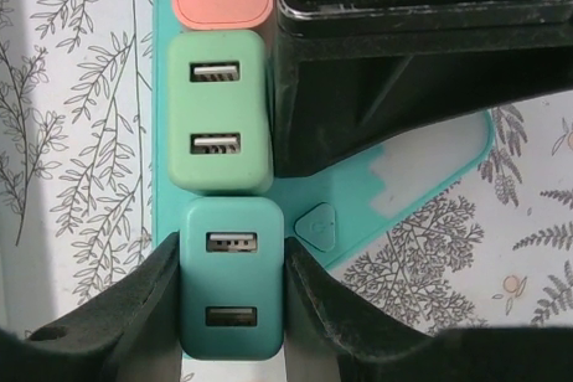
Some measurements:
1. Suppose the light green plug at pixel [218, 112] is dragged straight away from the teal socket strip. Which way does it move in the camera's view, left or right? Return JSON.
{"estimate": "left"}
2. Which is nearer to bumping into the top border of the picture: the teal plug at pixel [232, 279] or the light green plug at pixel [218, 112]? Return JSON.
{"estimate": "the light green plug"}
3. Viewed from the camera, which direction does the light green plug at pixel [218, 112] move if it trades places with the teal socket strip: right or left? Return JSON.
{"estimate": "right"}
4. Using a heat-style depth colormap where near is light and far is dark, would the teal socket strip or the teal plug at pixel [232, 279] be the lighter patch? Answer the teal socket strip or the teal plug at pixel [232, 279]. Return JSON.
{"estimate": "the teal plug"}
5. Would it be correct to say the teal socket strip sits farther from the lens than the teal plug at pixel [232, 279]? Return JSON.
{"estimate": "yes"}
